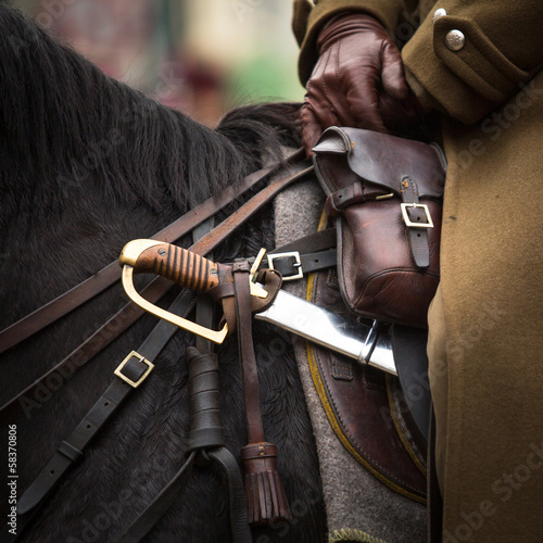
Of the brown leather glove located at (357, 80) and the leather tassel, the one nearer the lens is the leather tassel.
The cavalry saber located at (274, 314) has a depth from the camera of 0.695 m.
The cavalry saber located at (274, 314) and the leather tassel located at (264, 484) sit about 0.155 m from each other.
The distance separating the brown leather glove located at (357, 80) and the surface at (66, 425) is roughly 0.449 m.
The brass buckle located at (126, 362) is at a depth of 0.673 m.
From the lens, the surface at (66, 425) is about 0.669 m away.
